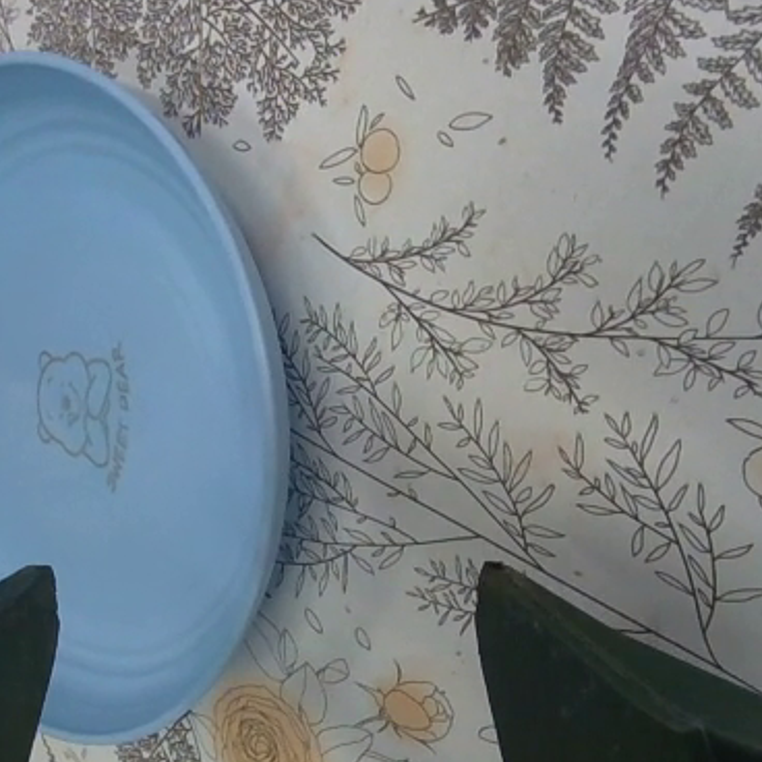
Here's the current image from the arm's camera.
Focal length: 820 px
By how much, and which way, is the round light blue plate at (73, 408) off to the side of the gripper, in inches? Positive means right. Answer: -2.5
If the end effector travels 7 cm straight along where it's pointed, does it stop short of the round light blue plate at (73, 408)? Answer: Yes.
